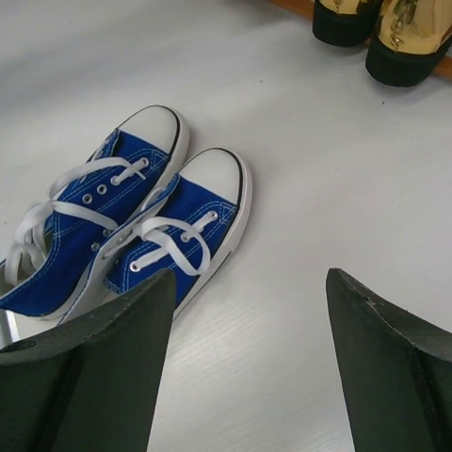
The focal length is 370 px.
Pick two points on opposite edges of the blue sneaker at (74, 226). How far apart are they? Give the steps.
Actual size ≈ 23.9 cm
Edges: (10, 310), (167, 108)
Apparent size = √((167 − 10)² + (310 − 108)²) = 256 px
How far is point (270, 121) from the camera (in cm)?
42.1
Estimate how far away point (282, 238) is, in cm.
37.0
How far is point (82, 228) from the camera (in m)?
0.324
